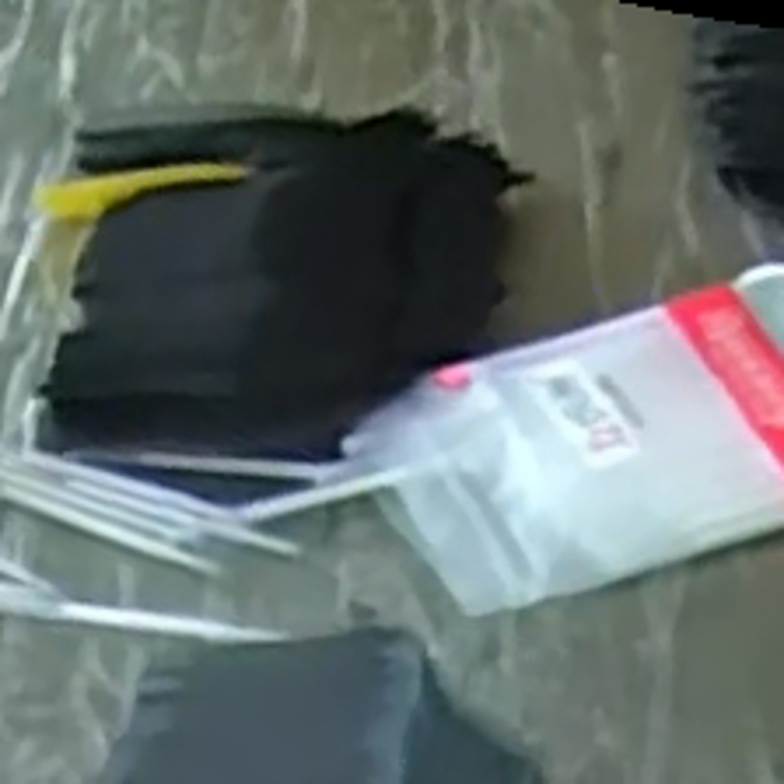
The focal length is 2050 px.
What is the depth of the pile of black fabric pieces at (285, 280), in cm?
73.8
